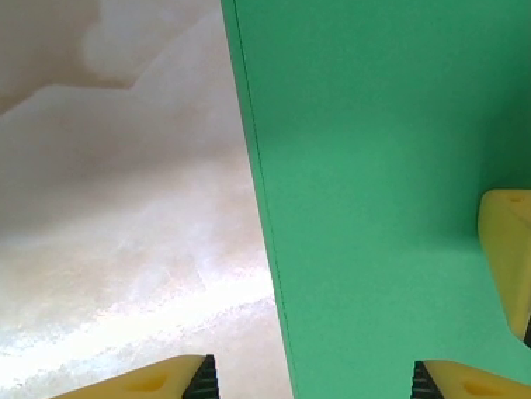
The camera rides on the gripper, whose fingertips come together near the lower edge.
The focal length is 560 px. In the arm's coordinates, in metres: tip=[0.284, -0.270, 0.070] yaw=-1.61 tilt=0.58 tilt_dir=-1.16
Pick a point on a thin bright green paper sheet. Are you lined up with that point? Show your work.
Thin bright green paper sheet: at (381, 37)
Going straight down, the gripper lands at: (203, 276)
Error right in the picture: about 0.050 m
Error up in the picture: about 0.060 m
Picture right, in the arm's axes = (cos(yaw), sin(yaw)) = (cos(-1.61), sin(-1.61)) = (-0.039, -0.999)
Picture up, in the arm's axes = (-sin(yaw), cos(yaw)) = (0.999, -0.039)
Move = error right * picture right + error up * picture up = 0.050 * (-0.039, -0.999) + 0.060 * (0.999, -0.039) = (0.058, -0.052) m
Target = tip + move = (0.284, -0.270) + (0.058, -0.052) = (0.342, -0.322) m
Distance to move = sqrt(0.058^2 + (-0.052)^2) = 0.078 m
Lined up (within 0.02 m)? 0.078 >= 0.02, so no
